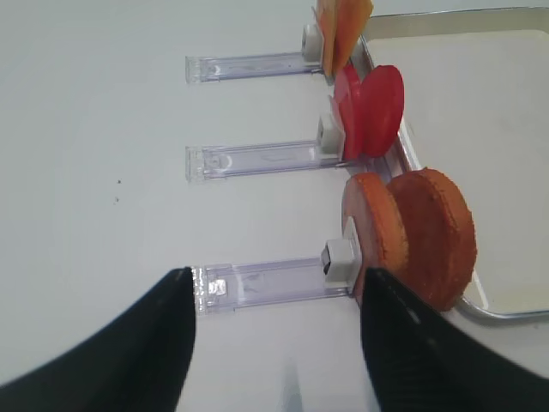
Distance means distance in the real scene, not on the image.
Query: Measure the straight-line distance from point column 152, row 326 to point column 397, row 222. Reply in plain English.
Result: My estimate is 19.2 cm.
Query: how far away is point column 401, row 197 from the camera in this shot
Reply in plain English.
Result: About 29.8 cm from the camera.
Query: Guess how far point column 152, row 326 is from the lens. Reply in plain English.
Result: Depth: 8.5 cm.
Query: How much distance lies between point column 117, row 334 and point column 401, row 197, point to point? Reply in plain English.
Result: That's roughly 24.9 cm.
